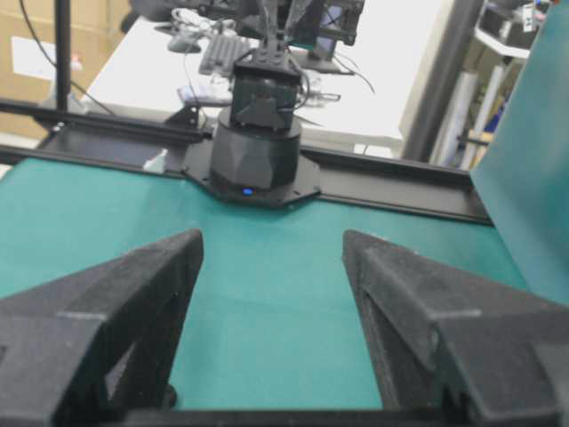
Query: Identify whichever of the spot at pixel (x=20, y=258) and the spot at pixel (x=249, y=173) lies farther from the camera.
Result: the spot at pixel (x=249, y=173)
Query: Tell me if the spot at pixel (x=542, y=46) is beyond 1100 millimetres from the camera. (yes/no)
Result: no
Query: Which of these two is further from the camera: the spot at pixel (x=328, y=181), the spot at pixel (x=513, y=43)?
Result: the spot at pixel (x=513, y=43)
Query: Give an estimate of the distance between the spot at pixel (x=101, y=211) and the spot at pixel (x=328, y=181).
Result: 358 millimetres
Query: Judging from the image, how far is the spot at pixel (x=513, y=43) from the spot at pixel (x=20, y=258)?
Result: 2467 millimetres
